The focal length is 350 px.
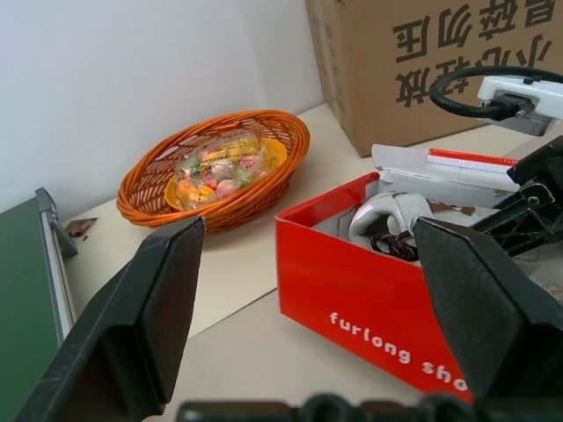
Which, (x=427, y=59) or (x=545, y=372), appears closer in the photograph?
(x=545, y=372)

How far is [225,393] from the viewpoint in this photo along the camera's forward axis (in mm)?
276

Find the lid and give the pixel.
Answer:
[439,167]

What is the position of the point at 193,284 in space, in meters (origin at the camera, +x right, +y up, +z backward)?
(-0.023, -0.020, -0.092)

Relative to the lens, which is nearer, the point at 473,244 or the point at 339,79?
the point at 473,244

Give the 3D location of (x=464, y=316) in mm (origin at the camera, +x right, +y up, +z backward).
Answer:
(41, -24, -77)

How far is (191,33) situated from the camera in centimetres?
55.8

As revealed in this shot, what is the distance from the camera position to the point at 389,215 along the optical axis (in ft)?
0.934

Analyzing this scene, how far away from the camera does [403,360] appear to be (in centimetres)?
21.4

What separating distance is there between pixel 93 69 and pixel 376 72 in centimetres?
41.6

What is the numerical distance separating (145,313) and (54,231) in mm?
480

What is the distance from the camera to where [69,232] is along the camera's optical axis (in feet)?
1.772

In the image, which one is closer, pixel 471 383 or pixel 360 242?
pixel 471 383

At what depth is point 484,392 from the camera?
2.74 inches

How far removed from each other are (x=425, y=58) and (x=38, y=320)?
0.504 metres

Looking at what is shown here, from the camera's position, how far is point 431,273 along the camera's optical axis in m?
0.094

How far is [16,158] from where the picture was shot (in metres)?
0.528

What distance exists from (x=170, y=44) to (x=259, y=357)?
495 mm
